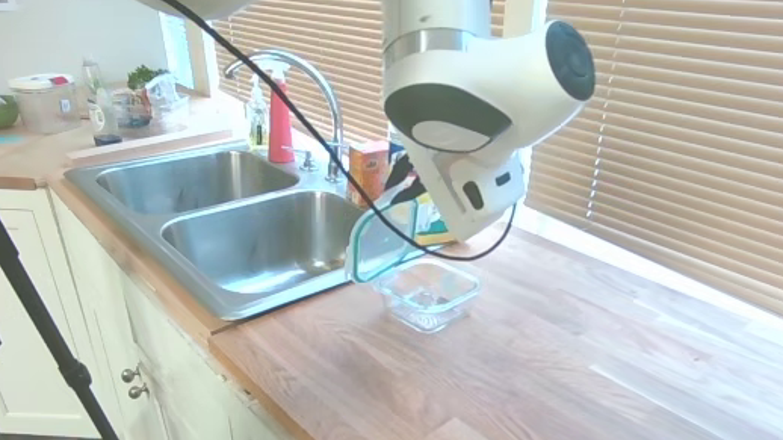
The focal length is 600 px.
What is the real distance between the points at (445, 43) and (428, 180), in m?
0.227
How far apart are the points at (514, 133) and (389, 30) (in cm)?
14.0
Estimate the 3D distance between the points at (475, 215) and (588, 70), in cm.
18.6
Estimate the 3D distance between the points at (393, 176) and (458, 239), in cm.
13.0
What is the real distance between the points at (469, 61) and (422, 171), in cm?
22.4
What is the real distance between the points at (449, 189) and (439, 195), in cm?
2.1
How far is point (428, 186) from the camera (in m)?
0.698
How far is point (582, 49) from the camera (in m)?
0.498
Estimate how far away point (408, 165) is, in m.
0.722
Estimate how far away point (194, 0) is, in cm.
34.0
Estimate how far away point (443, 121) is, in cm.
48.8
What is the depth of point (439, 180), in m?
0.678
